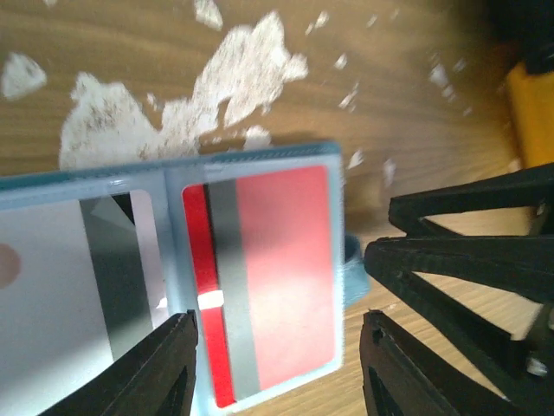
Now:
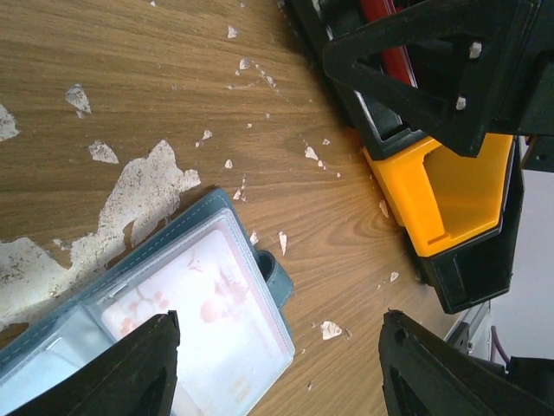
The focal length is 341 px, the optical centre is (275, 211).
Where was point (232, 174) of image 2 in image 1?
[344, 74]
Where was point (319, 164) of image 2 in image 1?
[448, 90]
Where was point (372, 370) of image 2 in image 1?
hidden
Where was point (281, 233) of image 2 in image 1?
[389, 162]
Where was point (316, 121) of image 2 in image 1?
[454, 34]
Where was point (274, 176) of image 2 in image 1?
[392, 90]
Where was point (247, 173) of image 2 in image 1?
[361, 78]
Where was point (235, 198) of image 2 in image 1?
[343, 103]
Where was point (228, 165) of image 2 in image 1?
[341, 62]
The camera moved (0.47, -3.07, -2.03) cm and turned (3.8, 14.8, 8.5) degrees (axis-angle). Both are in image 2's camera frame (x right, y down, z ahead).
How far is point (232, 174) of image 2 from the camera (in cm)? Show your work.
In image 1: (344, 74)
Lens distortion: small
With the camera's turn undone = (344, 74) rotated by (-3.8, -14.8, -8.5) degrees = (236, 99)
Shift in y = 99 - 174 = -75 px
Pixels from centre = 99 - 211 = -112 px
Depth = (focal length * move down - pixels from centre * move ahead) / shift = (341 * (-3.07) - (-112) * (-2.03)) / (-75) = (-1046.87 - 227.36) / (-75) = -1274.23 / (-75) = 17.0 cm
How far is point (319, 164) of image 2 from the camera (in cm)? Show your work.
In image 1: (448, 90)
Lens distortion: small
With the camera's turn undone = (448, 90) rotated by (-3.8, -14.8, -8.5) degrees = (330, 108)
Shift in y = 108 - 164 = -56 px
Pixels from centre = 108 - 211 = -103 px
Depth = (focal length * move down - pixels from centre * move ahead) / shift = (341 * (-3.07) - (-103) * (-2.03)) / (-56) = (-1046.87 - 209.09) / (-56) = -1255.96 / (-56) = 22.4 cm
